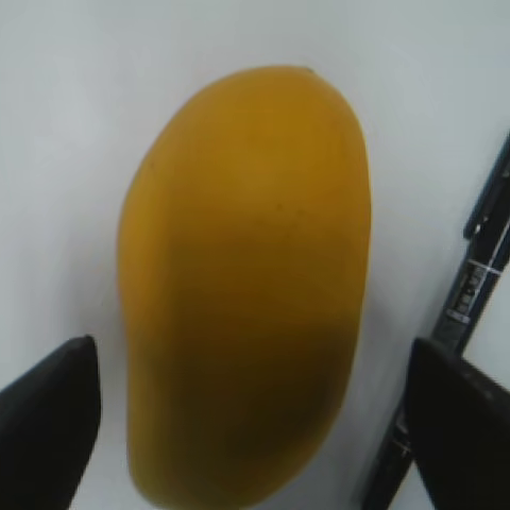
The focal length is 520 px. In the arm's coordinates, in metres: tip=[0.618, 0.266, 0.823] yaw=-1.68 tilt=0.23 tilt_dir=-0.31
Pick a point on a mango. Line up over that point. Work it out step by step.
Mango: pixel (244, 281)
Spot straight below the gripper: (249, 375)
Error right in the image ≈ -0.002 m
Error up in the image ≈ 0.024 m
Image right, in the arm's axes = (cos(yaw), sin(yaw)) = (cos(-1.68), sin(-1.68)) = (-0.109, -0.994)
Image up, in the arm's axes = (-sin(yaw), cos(yaw)) = (0.994, -0.109)
Move = error right × image right + error up × image up = -0.002 × (-0.109, -0.994) + 0.024 × (0.994, -0.109) = (0.024, -0.001) m
Goal = tip + move = (0.618, 0.266) + (0.024, -0.001) = (0.642, 0.265) m
Distance to move = √(0.024² + (-0.001)²) = 0.024 m
Already lined up (within 0.02 m)? 0.024 ≥ 0.02, so no
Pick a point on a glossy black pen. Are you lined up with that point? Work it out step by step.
Glossy black pen: pixel (478, 292)
Spot straight below the gripper: (249, 375)
Error right in the image ≈ 0.071 m
Error up in the image ≈ 0.010 m
Image right, in the arm's axes = (cos(yaw), sin(yaw)) = (cos(-1.68), sin(-1.68)) = (-0.109, -0.994)
Image up, in the arm's axes = (-sin(yaw), cos(yaw)) = (0.994, -0.109)
Move = error right × image right + error up × image up = 0.071 × (-0.109, -0.994) + 0.010 × (0.994, -0.109) = (0.002, -0.072) m
Goal = tip + move = (0.618, 0.266) + (0.002, -0.072) = (0.620, 0.194) m
Distance to move = √(0.002² + (-0.072)²) = 0.072 m
Lined up (within 0.02 m)? 0.072 ≥ 0.02, so no
